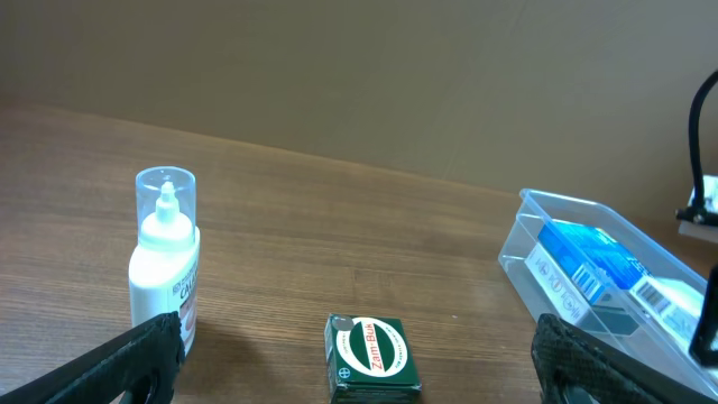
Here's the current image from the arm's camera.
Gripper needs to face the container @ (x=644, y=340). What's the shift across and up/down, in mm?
219 right / 144 down

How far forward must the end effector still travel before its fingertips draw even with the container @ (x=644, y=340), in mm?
132

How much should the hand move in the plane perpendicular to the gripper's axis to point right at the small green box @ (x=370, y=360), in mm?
8 right / 144 down

